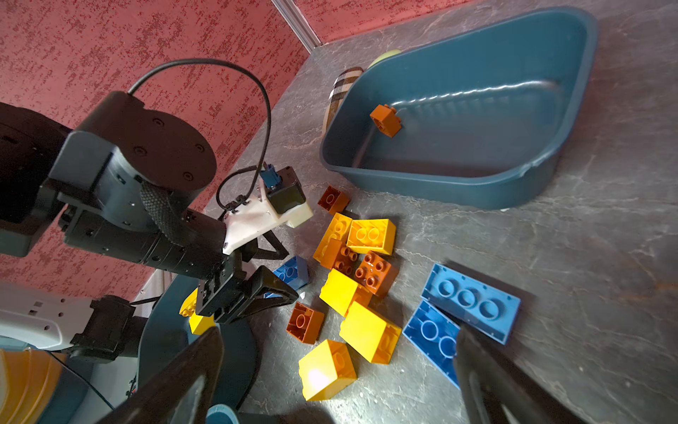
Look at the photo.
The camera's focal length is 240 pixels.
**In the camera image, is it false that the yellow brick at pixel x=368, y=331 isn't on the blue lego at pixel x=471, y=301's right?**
no

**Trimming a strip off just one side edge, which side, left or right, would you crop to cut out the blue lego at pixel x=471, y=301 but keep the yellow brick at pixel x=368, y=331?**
right

